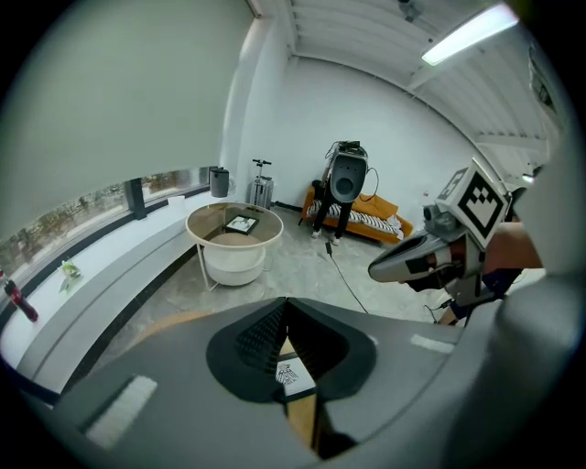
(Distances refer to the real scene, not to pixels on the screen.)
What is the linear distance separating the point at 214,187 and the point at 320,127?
1886 millimetres

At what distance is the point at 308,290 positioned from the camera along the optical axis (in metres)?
1.057

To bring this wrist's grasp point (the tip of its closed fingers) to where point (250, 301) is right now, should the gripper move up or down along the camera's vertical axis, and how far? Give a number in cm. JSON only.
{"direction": "down", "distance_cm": 41.3}

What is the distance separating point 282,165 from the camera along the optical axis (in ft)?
7.526

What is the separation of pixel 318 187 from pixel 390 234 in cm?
138.3

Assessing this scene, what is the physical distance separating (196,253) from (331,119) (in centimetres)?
263.0

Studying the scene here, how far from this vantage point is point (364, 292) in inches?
45.16

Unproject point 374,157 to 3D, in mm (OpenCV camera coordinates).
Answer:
(1429, -1292, 1973)

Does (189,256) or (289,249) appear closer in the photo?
(189,256)

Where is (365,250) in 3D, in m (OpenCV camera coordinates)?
(1.095, 0.260, 1.874)

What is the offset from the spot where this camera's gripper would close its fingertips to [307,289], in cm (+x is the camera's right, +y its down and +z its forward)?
(12.3, 40.2, 95.9)

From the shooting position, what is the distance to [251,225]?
0.801 meters

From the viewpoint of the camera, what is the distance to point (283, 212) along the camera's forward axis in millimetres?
2434

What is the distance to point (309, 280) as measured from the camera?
1158 millimetres

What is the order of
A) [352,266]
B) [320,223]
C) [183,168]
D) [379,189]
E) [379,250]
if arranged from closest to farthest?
[183,168] < [352,266] < [320,223] < [379,250] < [379,189]

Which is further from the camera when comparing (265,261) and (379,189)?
(379,189)

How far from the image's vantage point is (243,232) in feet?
2.369

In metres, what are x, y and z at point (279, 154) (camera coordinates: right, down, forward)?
(-0.195, -1.362, 2.206)

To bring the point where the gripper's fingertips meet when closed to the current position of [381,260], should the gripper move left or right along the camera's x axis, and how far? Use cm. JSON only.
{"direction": "right", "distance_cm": 11.7}

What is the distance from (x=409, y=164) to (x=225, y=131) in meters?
2.914

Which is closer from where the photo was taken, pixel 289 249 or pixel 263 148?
pixel 289 249

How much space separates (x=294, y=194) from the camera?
2.530 meters

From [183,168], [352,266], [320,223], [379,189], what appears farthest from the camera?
[379,189]

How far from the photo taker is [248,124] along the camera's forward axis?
1245 millimetres

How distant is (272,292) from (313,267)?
0.508 meters

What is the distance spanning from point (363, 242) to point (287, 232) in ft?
4.192

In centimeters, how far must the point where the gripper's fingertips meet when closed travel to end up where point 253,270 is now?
85.0
